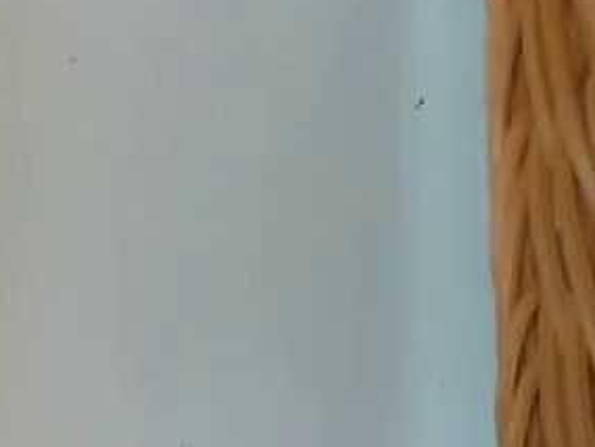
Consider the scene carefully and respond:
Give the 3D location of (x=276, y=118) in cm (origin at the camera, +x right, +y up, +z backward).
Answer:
(-0.5, 2.7, -33.2)

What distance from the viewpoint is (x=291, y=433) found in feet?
1.037

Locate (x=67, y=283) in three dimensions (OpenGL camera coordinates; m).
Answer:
(-0.049, -0.013, -0.275)

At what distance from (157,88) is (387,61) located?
9.1cm

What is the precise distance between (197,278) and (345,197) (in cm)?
6.2

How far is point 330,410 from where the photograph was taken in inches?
12.94

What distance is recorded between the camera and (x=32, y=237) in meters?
0.270

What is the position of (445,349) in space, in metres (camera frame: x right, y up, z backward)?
(0.043, -0.037, -0.370)

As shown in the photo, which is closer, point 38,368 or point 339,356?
point 38,368

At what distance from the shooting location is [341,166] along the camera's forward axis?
13.72 inches

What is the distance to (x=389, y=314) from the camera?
13.90 inches

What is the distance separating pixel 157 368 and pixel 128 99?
2.42 inches

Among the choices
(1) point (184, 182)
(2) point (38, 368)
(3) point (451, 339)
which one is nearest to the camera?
(2) point (38, 368)

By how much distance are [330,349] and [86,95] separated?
0.093 metres

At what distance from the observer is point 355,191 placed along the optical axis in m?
0.351

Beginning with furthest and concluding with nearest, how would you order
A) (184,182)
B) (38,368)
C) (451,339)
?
(451,339)
(184,182)
(38,368)

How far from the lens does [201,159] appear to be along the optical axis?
0.310 meters

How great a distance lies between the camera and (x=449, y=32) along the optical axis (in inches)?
15.64

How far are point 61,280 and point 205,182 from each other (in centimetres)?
5.1

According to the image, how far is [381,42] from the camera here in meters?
0.371
